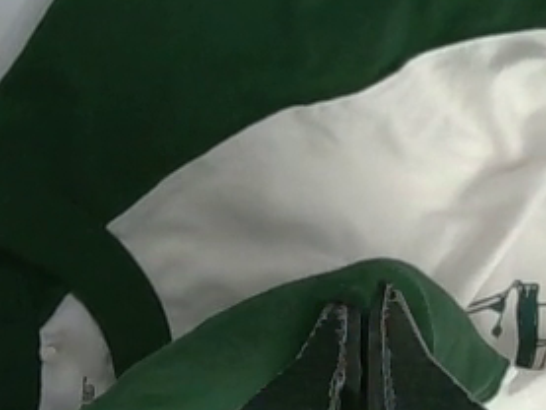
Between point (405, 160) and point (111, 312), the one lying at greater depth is point (405, 160).
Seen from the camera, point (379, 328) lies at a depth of 4.7 in.
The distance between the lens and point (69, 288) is 12.0 in.
